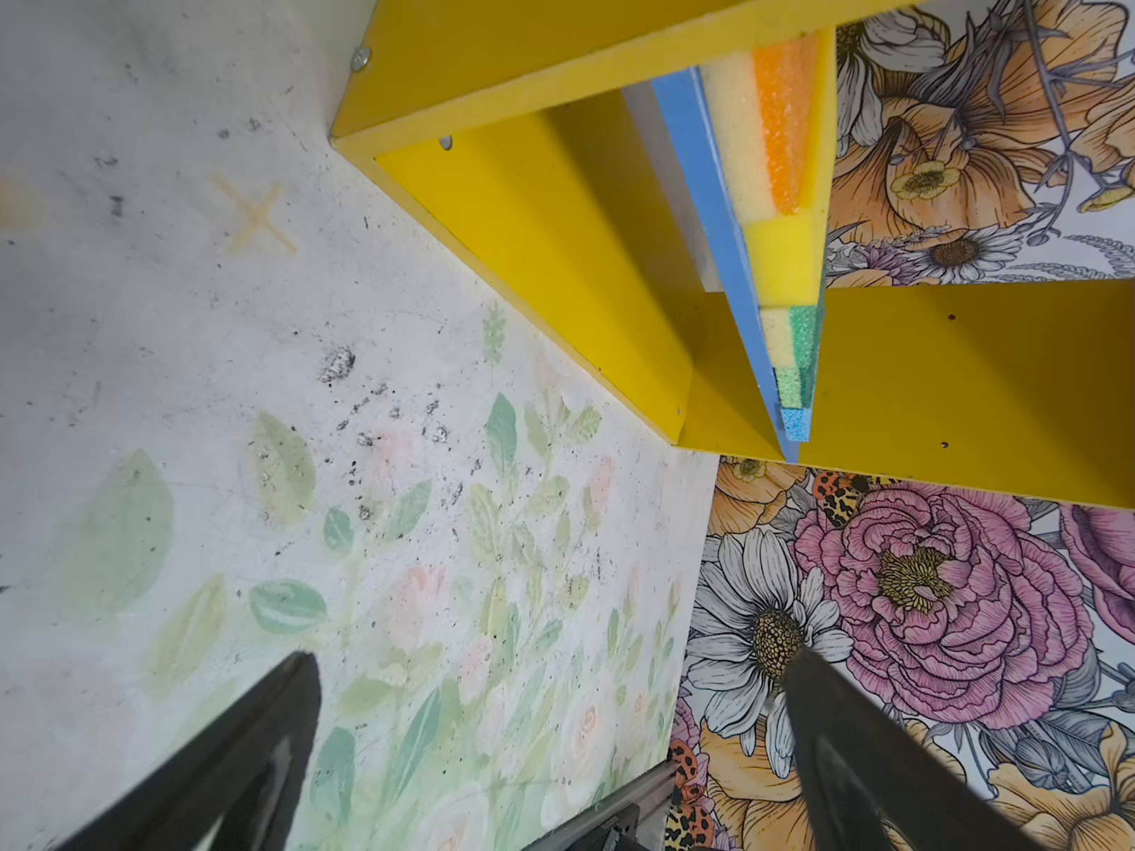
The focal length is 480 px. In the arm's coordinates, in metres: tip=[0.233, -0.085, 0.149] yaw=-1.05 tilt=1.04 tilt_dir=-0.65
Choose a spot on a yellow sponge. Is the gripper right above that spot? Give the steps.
Yellow sponge: at (782, 246)
Going straight down, the gripper lands at: (211, 536)
Error right in the image ≈ 0.142 m
Error up in the image ≈ 0.099 m
Image right, in the arm's axes = (cos(yaw), sin(yaw)) = (cos(-1.05), sin(-1.05)) = (0.498, -0.867)
Image up, in the arm's axes = (-sin(yaw), cos(yaw)) = (0.867, 0.498)
Move = error right × image right + error up × image up = 0.142 × (0.498, -0.867) + 0.099 × (0.867, 0.498) = (0.157, -0.074) m
New position = tip + move = (0.233, -0.085) + (0.157, -0.074) = (0.390, -0.159) m
Distance to move = √(0.157² + (-0.074)²) = 0.174 m
Lined up (within 0.02 m)? 0.174 ≥ 0.02, so no
